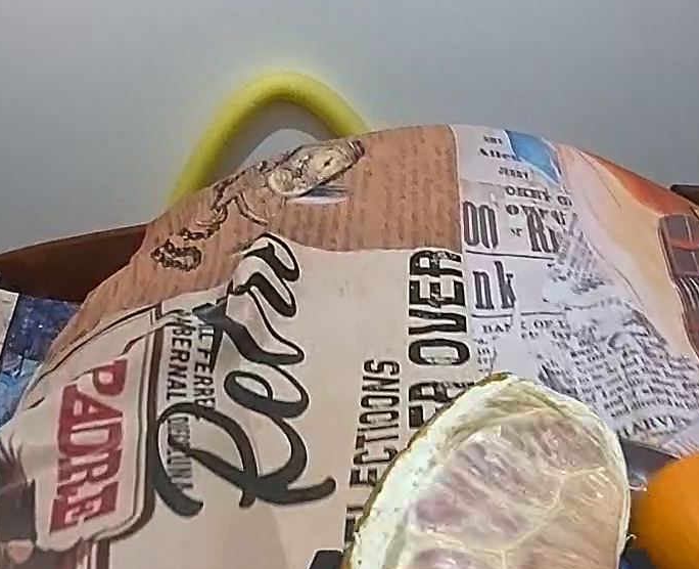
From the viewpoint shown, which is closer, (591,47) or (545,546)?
(545,546)

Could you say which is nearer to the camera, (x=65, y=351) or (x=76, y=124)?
(x=65, y=351)

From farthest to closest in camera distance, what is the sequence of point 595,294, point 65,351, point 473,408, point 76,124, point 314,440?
1. point 76,124
2. point 65,351
3. point 595,294
4. point 314,440
5. point 473,408

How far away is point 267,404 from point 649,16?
1434mm

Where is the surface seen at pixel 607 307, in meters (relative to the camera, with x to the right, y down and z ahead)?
(0.186, 0.013, 0.431)

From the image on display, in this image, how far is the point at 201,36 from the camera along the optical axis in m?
1.296

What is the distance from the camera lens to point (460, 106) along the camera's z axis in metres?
1.434

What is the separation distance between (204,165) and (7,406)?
32.75 inches

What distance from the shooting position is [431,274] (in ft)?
1.571

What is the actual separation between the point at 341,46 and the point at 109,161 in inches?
22.96

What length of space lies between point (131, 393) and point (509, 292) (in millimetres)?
283

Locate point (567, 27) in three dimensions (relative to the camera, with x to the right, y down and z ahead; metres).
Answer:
(0.475, -0.629, 1.345)

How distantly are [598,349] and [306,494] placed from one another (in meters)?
0.221

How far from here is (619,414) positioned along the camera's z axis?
32.5 centimetres

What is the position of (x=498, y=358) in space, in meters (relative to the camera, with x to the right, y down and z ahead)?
(0.097, 0.048, 0.402)

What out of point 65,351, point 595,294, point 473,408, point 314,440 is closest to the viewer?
point 473,408

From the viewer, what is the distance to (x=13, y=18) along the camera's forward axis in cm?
120.2

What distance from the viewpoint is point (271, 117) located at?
1384 millimetres

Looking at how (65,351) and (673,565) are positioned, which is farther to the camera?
(65,351)

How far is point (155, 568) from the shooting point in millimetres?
237

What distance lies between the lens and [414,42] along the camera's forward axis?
135.1 cm

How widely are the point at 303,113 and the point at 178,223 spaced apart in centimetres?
82.1

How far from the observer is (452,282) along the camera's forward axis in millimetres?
471
